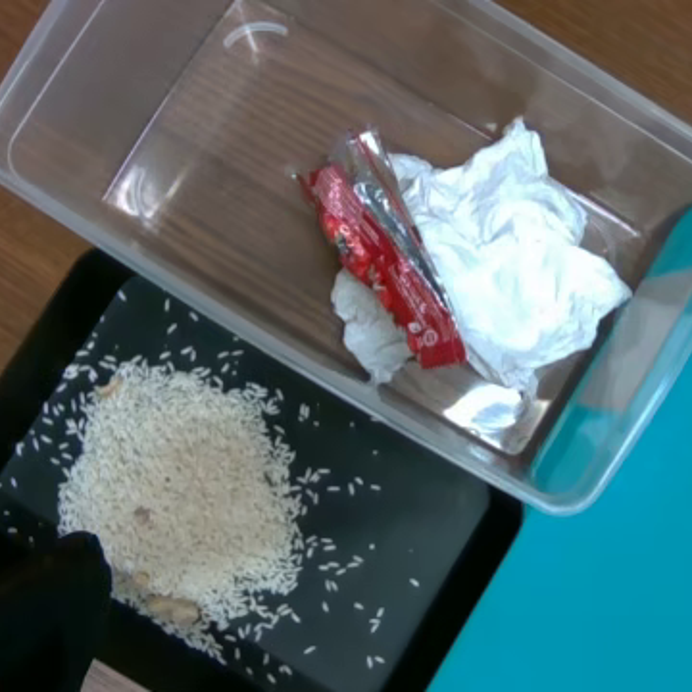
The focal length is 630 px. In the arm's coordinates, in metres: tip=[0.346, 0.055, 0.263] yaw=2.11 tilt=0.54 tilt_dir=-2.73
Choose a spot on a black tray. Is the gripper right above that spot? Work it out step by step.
Black tray: pixel (439, 521)
Going straight down, the gripper lands at: (373, 442)
Gap right in the image ≈ 0.039 m
Gap up in the image ≈ -0.046 m
Image right, in the arm's axes = (cos(yaw), sin(yaw)) = (cos(2.11), sin(2.11)) = (-0.513, 0.858)
Image up, in the arm's axes = (-sin(yaw), cos(yaw)) = (-0.858, -0.513)
Move = gap right × image right + gap up × image up = 0.039 × (-0.513, 0.858) + (-0.046) × (-0.858, -0.513) = (0.019, 0.057) m
New position = tip + move = (0.346, 0.055) + (0.019, 0.057) = (0.365, 0.112) m
Distance to move = √(0.019² + 0.057²) = 0.060 m
Lined up (within 0.02 m)? 0.060 ≥ 0.02, so no
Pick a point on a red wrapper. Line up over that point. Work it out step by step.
Red wrapper: pixel (350, 189)
Going straight down, the gripper lands at: (373, 442)
Gap right in the image ≈ -0.014 m
Gap up in the image ≈ 0.133 m
Image right, in the arm's axes = (cos(yaw), sin(yaw)) = (cos(2.11), sin(2.11)) = (-0.513, 0.858)
Image up, in the arm's axes = (-sin(yaw), cos(yaw)) = (-0.858, -0.513)
Move = gap right × image right + gap up × image up = -0.014 × (-0.513, 0.858) + 0.133 × (-0.858, -0.513) = (-0.107, -0.080) m
New position = tip + move = (0.346, 0.055) + (-0.107, -0.080) = (0.239, -0.025) m
Distance to move = √((-0.107)² + (-0.080)²) = 0.134 m
Lined up to begin with (within 0.02 m)? 0.134 ≥ 0.02, so no
